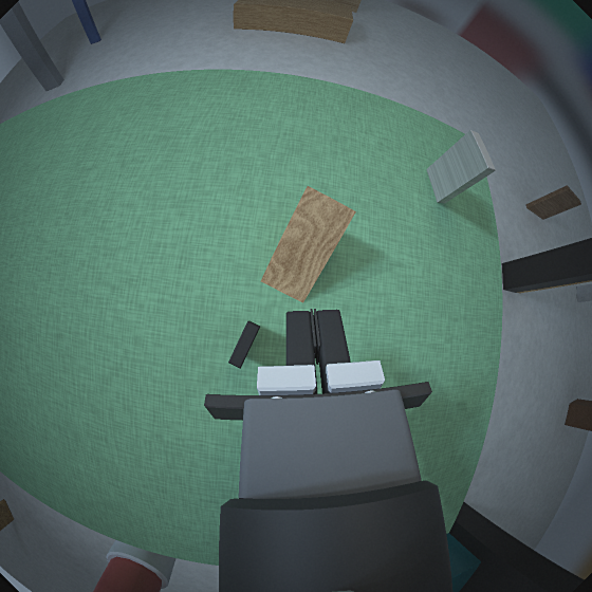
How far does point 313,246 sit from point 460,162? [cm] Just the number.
19.0
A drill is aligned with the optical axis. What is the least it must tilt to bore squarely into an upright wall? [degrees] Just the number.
80
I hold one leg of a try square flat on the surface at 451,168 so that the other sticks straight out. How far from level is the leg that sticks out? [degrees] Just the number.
0
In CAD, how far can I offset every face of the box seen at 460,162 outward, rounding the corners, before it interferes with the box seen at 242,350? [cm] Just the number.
24.4
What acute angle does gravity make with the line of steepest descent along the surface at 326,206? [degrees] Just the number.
54
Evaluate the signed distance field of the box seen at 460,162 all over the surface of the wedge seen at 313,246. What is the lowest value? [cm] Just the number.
14.3
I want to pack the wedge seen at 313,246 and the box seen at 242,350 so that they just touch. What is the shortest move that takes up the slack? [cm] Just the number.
3.4
